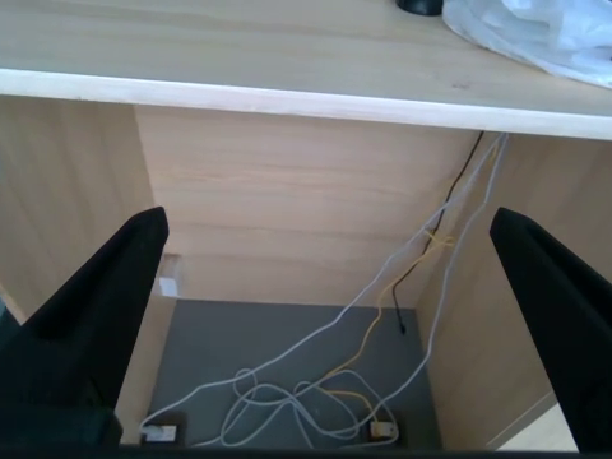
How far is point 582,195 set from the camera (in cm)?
62.7

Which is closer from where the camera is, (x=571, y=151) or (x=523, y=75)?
(x=523, y=75)

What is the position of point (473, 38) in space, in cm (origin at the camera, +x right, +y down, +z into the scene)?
(14.7, -16.7, 37.7)

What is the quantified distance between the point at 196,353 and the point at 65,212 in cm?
64.5

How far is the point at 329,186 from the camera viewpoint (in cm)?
94.8

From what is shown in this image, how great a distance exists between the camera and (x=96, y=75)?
274 mm

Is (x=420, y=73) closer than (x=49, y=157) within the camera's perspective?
Yes

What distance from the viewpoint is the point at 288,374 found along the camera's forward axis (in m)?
1.108

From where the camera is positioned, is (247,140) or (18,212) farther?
(247,140)

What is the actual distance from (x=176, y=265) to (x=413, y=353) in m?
0.692

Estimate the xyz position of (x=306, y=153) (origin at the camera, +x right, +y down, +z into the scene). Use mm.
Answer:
(-2, -155, 888)

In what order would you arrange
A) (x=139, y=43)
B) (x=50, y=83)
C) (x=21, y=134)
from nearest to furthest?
(x=50, y=83) < (x=139, y=43) < (x=21, y=134)

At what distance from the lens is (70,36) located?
0.313 meters

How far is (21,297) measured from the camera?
520 millimetres

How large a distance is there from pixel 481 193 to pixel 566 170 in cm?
24.3

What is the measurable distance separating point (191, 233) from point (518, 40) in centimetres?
84.9

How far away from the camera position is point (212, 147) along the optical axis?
868 mm

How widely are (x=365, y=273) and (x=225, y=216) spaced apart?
16.30 inches

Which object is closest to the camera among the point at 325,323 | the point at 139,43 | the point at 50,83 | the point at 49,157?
the point at 50,83

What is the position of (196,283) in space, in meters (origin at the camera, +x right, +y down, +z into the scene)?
(-0.311, 0.158, 1.178)

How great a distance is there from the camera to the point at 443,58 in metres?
0.351

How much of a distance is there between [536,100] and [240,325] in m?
1.013

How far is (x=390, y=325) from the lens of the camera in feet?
4.015
